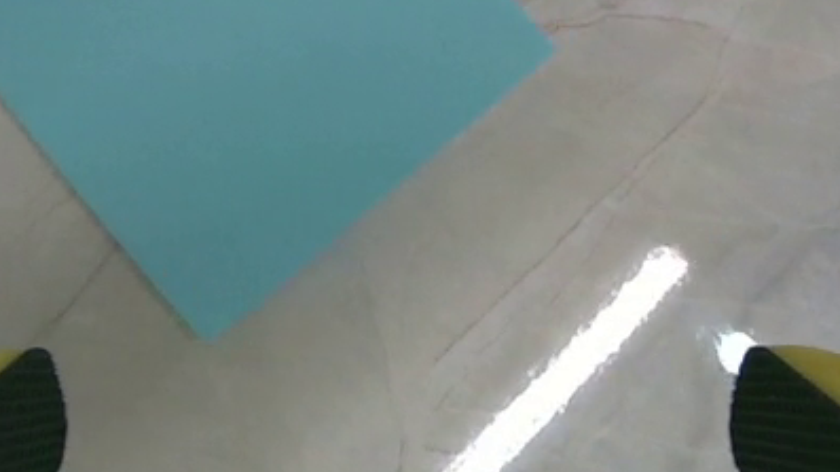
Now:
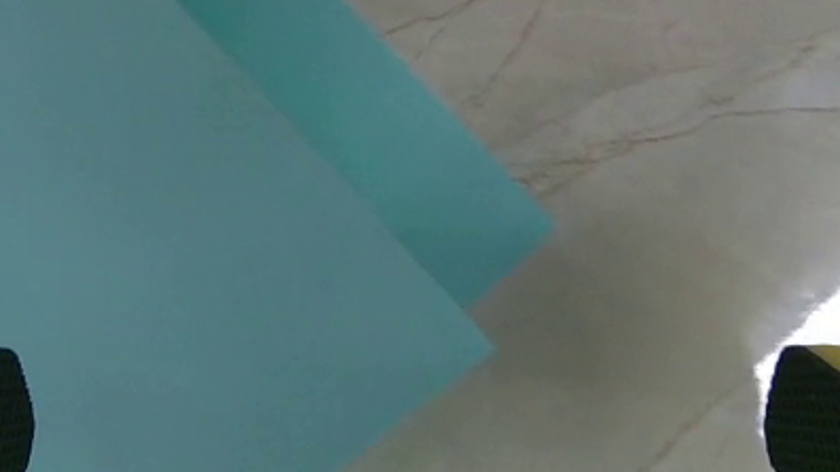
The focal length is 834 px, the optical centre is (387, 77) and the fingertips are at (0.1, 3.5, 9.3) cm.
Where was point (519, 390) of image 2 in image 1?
[484, 178]
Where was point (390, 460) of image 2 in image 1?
[396, 227]
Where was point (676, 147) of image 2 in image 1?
[582, 32]
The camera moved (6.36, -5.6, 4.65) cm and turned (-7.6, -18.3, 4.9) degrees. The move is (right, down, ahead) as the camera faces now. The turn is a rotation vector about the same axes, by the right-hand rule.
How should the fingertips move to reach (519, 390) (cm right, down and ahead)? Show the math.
Match in image 1: (484, 178)
Lens distortion: small
Corrected for the turn = (484, 178) rotated by (7.6, 18.3, -4.9) degrees = (777, 49)
Parallax in y = 49 - 390 = -341 px
Pixels from centre = 49 - 77 = -28 px
Depth = (focal length × move down - pixels from centre × move ahead) / parallax = (834 × (-5.6) - (-28) × 4.65) / (-341) = (-4670.4 - (-130.2)) / (-341) = -4540.2 / (-341) = 13.3 cm
Right of the camera = (x - centre x) × depth / focal length = (519 - 387) × 13.3 / 834 = 2.1 cm
Down from the camera = (y - centre y) × depth / focal length = (390 - 77) × 13.3 / 834 = 5.0 cm
Offset = (right, down, depth) - fingertips = (2.1, 5.0, 13.3) - (0.1, 3.5, 9.3) = (2.0, 1.5, 4.0) cm
Between the fingers? no
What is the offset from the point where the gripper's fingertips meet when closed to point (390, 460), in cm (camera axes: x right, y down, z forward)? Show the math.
Match in image 1: (396, 227)
Lens distortion: small
Corrected for the turn = (396, 227) rotated by (7.6, 18.3, -4.9) degrees = (680, 106)
Parallax in y = 106 - 460 = -354 px
Pixels from centre = 106 - 77 = 29 px
Depth = (focal length × move down - pixels from centre × move ahead) / parallax = (834 × (-5.6) - 29 × 4.65) / (-354) = (-4670.4 - 134.85) / (-354) = -4805.25 / (-354) = 13.6 cm
Right of the camera = (x - centre x) × depth / focal length = (390 - 387) × 13.6 / 834 = 0.0 cm
Down from the camera = (y - centre y) × depth / focal length = (460 - 77) × 13.6 / 834 = 6.2 cm
Offset = (right, down, depth) - fingertips = (0.0, 6.2, 13.6) - (0.1, 3.5, 9.3) = (-0.1, 2.7, 4.3) cm
Between the fingers? no
